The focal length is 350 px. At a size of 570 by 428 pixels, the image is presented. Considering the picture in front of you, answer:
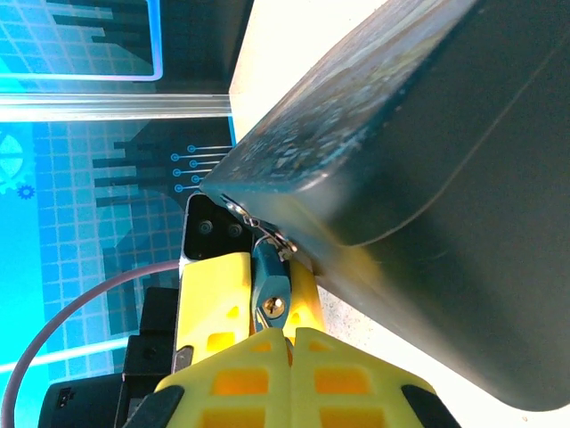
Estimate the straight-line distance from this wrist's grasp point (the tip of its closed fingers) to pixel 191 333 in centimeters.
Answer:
4.5

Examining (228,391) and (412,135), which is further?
(228,391)

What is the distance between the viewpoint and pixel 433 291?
6.2 centimetres

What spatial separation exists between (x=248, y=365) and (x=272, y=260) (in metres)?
0.049

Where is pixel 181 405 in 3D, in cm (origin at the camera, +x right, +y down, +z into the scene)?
(-1.8, 3.1, 5.8)

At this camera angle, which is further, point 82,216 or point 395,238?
point 82,216

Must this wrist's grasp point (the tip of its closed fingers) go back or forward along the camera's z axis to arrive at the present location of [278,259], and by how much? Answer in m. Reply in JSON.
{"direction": "forward", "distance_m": 0.027}

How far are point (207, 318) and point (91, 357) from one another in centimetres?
69.4

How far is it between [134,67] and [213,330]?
2.310ft

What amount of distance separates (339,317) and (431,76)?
13.72 inches

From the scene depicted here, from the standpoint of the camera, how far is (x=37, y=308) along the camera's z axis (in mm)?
660

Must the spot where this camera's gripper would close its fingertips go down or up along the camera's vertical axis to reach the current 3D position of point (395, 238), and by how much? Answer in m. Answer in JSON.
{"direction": "up", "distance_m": 0.031}

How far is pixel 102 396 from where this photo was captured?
0.208 meters

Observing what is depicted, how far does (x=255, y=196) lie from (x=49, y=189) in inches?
30.87

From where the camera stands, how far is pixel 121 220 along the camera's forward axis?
2.413 feet

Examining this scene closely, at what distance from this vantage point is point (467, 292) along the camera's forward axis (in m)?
0.061

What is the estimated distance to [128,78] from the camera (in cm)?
70.9

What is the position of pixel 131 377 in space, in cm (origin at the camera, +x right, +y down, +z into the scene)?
(-7.4, 7.6, 16.4)

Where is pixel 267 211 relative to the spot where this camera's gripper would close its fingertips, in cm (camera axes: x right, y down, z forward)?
(-0.6, -3.6, 0.0)

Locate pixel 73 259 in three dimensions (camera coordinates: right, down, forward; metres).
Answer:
(-0.428, 0.083, 0.695)

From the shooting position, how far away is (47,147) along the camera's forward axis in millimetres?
721

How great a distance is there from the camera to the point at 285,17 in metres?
0.422

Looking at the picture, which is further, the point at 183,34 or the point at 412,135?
the point at 183,34

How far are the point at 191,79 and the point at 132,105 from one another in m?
0.144

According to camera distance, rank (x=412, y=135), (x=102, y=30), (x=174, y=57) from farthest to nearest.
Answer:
1. (x=174, y=57)
2. (x=102, y=30)
3. (x=412, y=135)

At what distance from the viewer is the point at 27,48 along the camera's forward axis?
0.585 metres

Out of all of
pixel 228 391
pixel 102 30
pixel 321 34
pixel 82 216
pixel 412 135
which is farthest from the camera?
pixel 82 216
